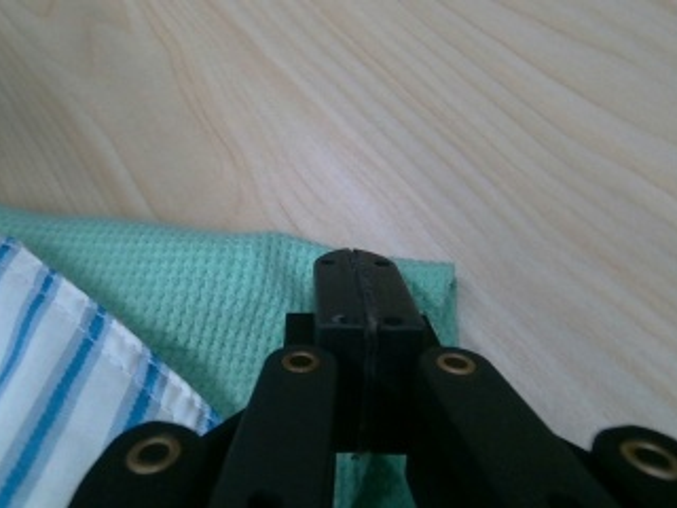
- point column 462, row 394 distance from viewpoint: 63mm.
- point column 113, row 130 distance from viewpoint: 146mm.
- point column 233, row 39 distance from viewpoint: 161mm.
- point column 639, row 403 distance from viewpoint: 109mm.
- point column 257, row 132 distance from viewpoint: 143mm.
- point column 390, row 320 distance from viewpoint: 75mm.
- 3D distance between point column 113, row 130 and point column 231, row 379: 102mm.
